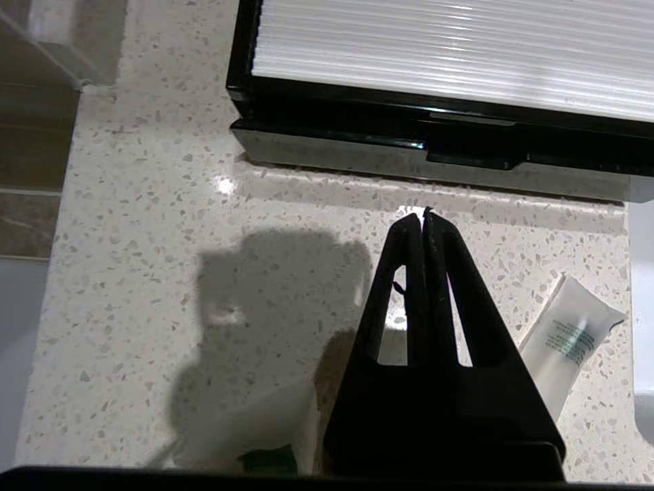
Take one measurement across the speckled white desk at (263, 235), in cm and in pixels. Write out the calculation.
Real size: about 30.6 cm
Edge pixels: (57, 229), (629, 247)
Size in pixels = sqrt((629 - 57)^2 + (247 - 229)^2) = 572 px
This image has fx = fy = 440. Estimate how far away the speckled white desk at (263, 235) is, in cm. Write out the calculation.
Distance from the camera = focal length * real size / size in pixels = 440 * 30.6 / 572 = 23.5 cm
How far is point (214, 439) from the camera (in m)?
0.199
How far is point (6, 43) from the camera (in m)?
0.198
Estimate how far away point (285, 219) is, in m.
0.238
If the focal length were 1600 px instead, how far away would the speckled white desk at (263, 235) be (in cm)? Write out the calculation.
Distance from the camera = focal length * real size / size in pixels = 1600 * 30.6 / 572 = 85.6 cm
